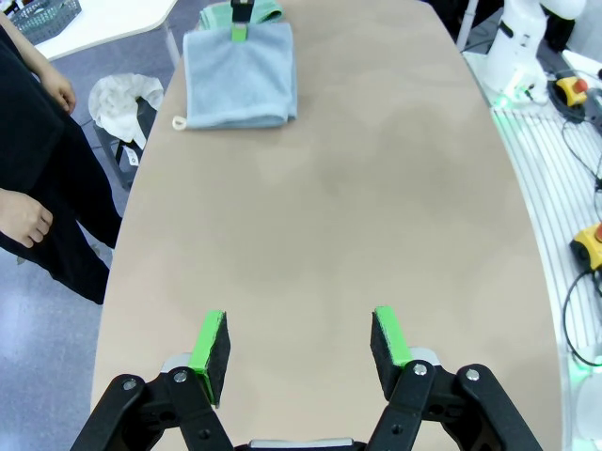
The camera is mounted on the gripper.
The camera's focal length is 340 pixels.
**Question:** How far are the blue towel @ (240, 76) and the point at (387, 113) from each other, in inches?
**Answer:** Looks like 9.6 in.

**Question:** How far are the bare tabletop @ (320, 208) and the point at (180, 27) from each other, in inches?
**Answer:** Looks like 102.6 in.

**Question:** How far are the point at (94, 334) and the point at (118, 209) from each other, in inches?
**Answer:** Looks like 24.3 in.

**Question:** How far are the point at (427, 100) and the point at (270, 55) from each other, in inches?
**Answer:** Looks like 10.9 in.

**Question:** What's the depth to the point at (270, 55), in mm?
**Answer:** It's 491 mm away.

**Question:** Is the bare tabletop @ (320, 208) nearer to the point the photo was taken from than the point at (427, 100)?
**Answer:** Yes.

